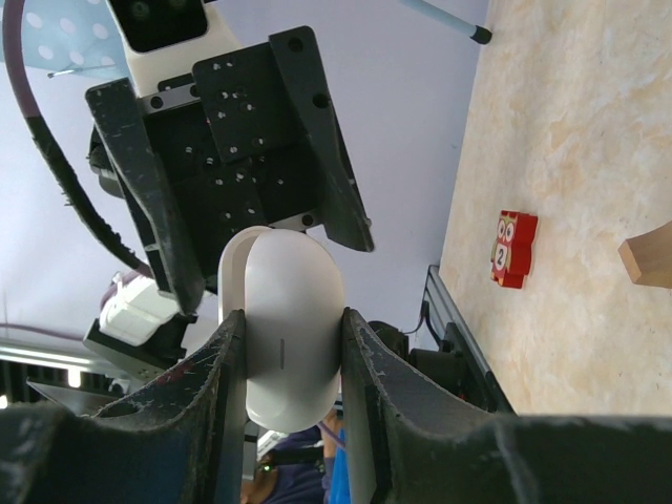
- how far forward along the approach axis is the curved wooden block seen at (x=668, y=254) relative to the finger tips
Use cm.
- Around 6.2 cm to go.
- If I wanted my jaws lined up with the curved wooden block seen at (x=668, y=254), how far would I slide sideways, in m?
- 0.180 m to the right to line up with the curved wooden block seen at (x=668, y=254).
